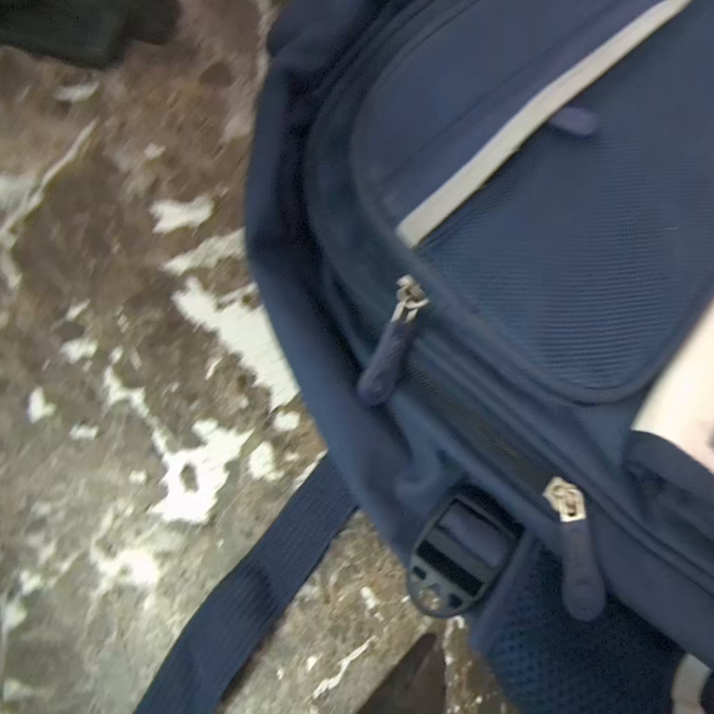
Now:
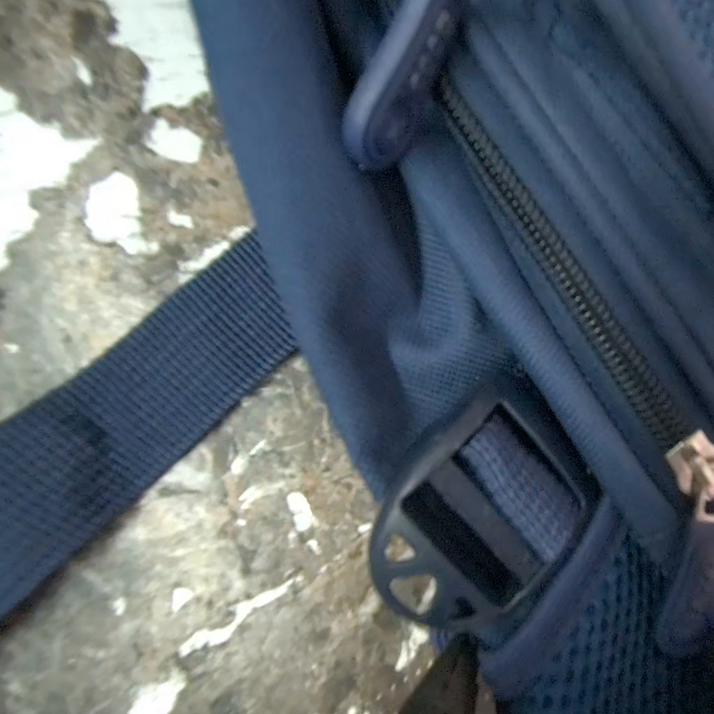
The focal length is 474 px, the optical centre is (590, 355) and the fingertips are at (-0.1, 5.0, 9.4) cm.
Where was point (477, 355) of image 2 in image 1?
[445, 479]
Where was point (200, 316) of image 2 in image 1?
[306, 503]
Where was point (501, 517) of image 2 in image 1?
[464, 545]
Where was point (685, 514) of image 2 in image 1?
[557, 520]
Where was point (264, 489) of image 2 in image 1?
[348, 589]
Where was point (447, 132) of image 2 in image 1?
[409, 382]
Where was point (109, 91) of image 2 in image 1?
[254, 408]
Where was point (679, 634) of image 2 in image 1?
[576, 594]
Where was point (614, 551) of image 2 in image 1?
[535, 557]
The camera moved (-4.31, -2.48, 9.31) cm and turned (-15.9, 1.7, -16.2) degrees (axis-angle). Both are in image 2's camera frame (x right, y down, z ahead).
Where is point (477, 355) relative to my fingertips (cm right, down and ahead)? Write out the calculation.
Match in image 1: (445, 479)
Lens distortion: small, but non-square pixels can throw off triangulation
Depth ≈ 8.6 cm
Right of the camera = (x - centre x) * depth / focal length = (477 - 590) * 8.6 / 474 = -2.1 cm
Down from the camera = (y - centre y) * depth / focal length = (355 - 355) * 8.6 / 474 = 0.0 cm
Offset = (right, down, depth) - fingertips = (-2.1, 0.0, 8.6) - (-0.1, 5.0, 9.4) = (-2.0, -5.0, -0.8) cm
Would the fingertips close on that exact spot? no
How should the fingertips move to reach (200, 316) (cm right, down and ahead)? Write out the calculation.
Match in image 1: (306, 503)
Lens distortion: small
Corrected for the turn = (306, 503) rotated by (15.9, -1.7, 16.2) degrees = (282, 285)
Shift in x = 282 - 200 = 82 px
Pixels from centre = 282 - 590 = -308 px
Depth = (focal length * move right - pixels from centre * move ahead) / shift = (474 * (-4.31) - (-308) * 9.31) / 82 = (-2042.94 - (-2867.48)) / 82 = 824.54 / 82 = 10.1 cm
Right of the camera = (x - centre x) * depth / focal length = (200 - 590) * 10.1 / 474 = -8.3 cm
Down from the camera = (y - centre y) * depth / focal length = (316 - 355) * 10.1 / 474 = -0.8 cm
Offset = (right, down, depth) - fingertips = (-8.3, -0.8, 10.1) - (-0.1, 5.0, 9.4) = (-8.2, -5.8, 0.7) cm
Would the fingertips close on that exact spot? no
